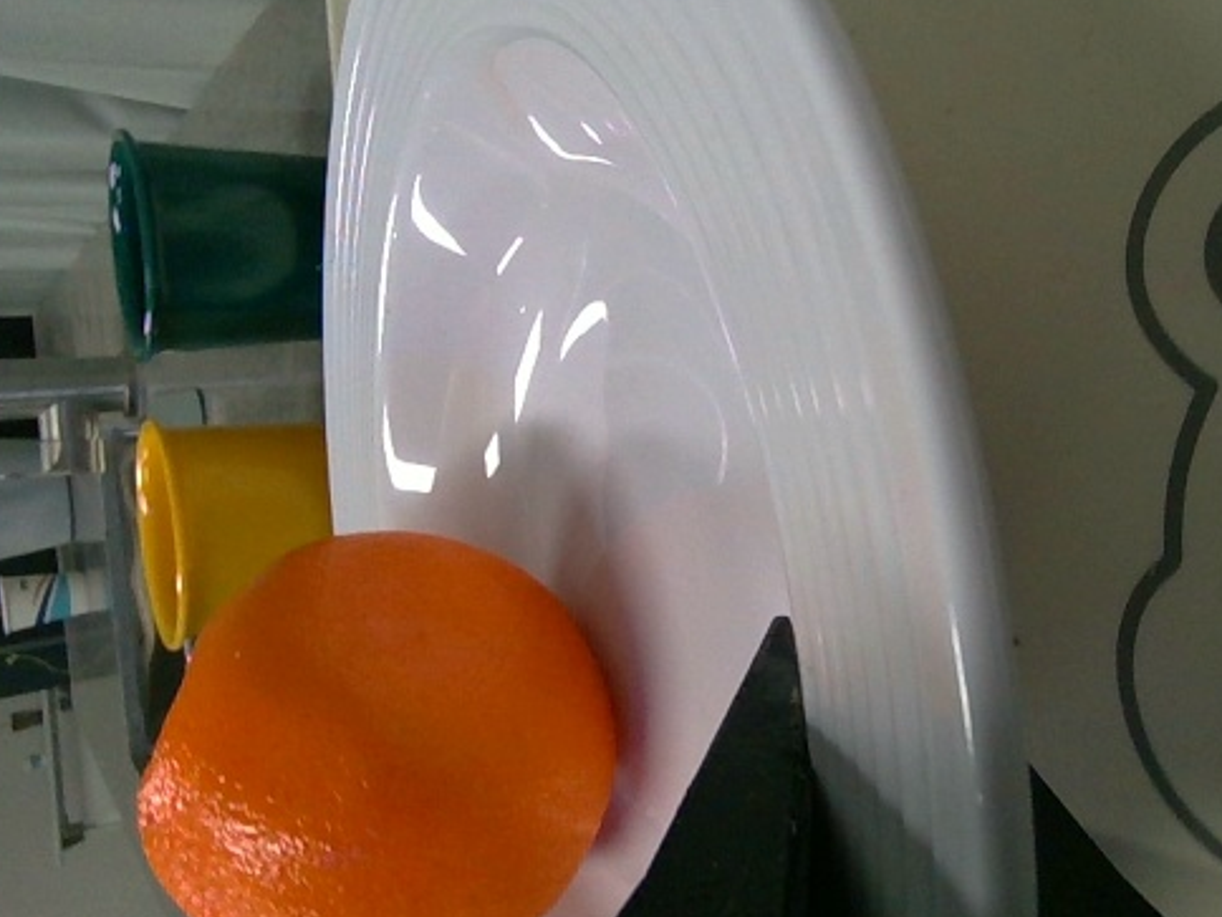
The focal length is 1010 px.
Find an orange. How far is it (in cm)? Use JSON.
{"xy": [379, 794], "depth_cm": 14.2}
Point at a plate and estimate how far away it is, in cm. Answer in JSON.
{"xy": [629, 253], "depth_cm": 15.4}
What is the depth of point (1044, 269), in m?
0.13
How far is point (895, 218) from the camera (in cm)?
6.3
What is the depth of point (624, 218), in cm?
15.2
